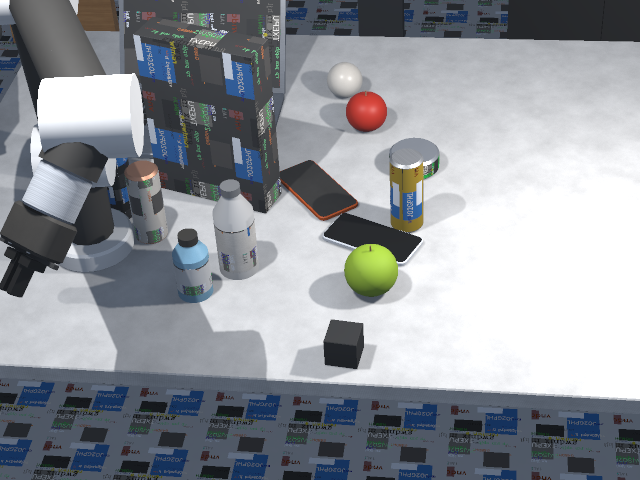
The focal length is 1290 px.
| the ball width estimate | 0.2 feet |
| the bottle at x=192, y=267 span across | 0.2 feet |
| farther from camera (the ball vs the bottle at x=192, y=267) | The ball |
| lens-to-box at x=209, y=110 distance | 6.7 feet |
